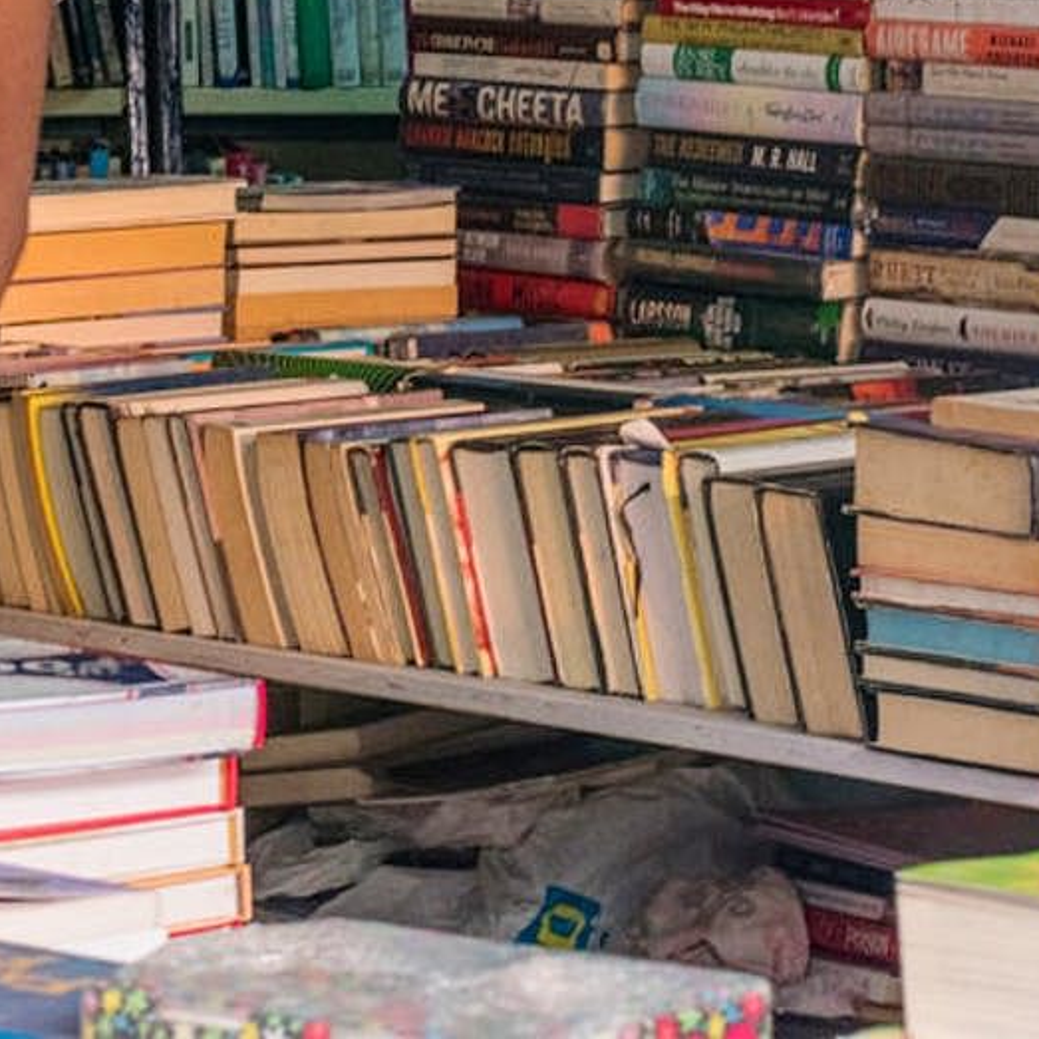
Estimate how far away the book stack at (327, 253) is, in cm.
647.6
